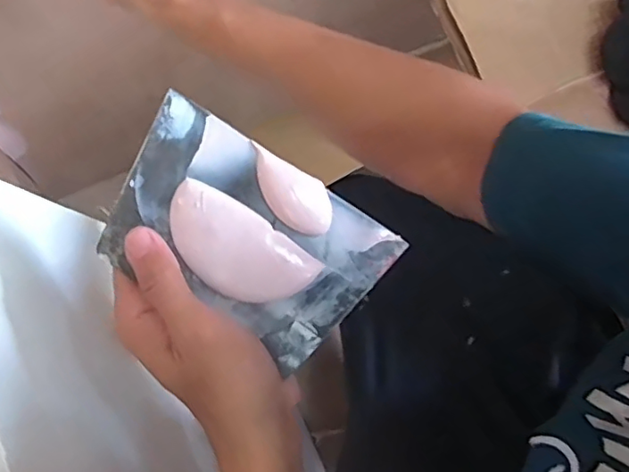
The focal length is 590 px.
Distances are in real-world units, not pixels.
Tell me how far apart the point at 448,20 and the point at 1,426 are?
0.52 m

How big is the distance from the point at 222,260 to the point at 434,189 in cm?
17.6

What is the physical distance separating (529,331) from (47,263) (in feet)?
1.37

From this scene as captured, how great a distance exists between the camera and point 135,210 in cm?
29.2

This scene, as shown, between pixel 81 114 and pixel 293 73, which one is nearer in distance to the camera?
pixel 293 73

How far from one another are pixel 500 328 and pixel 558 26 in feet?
0.98

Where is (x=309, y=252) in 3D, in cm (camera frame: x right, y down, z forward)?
(-0.3, 0.9, 30.2)

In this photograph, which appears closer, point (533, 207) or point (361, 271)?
point (361, 271)

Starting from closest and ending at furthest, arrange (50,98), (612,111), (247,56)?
1. (247,56)
2. (612,111)
3. (50,98)

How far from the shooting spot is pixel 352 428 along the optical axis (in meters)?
0.55

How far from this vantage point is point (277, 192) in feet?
0.97

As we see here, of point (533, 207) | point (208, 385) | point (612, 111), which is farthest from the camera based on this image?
point (612, 111)

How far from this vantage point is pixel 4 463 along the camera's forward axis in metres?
0.25

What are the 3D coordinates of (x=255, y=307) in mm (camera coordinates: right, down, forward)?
(-31, 37, 301)

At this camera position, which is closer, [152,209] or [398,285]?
[152,209]

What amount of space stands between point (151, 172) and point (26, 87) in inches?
19.45

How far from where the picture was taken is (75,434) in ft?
0.98

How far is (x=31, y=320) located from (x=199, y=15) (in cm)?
23.4

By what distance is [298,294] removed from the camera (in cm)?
30.3

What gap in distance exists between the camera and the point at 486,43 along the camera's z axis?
0.58m

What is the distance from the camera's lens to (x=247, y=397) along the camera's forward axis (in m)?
0.27

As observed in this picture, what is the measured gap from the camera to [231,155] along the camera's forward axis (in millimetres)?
294

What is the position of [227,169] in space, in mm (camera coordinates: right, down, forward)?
(-45, -34, 295)
